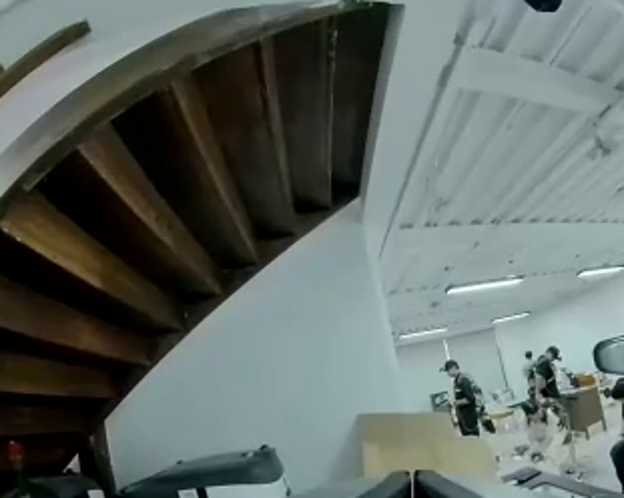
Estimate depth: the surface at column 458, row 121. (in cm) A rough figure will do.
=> Depth: 159 centimetres.
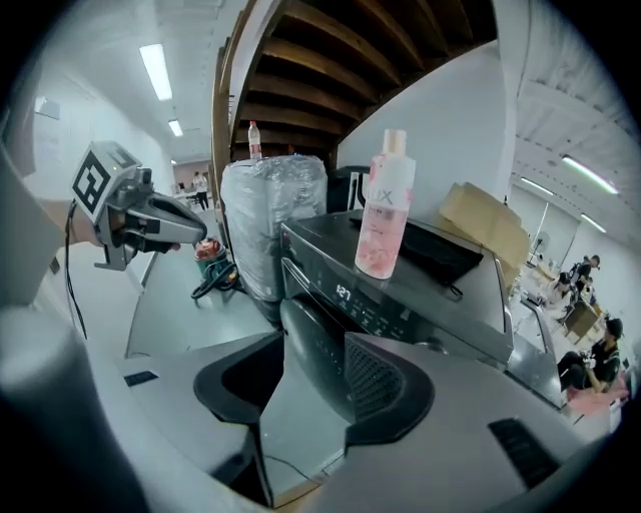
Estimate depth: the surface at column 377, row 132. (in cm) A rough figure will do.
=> Depth: 124 centimetres.
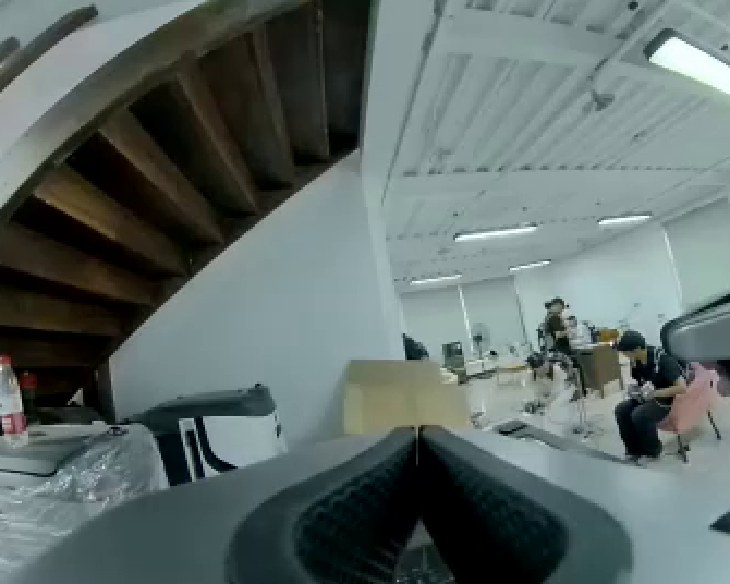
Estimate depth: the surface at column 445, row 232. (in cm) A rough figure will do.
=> Depth: 412 centimetres.
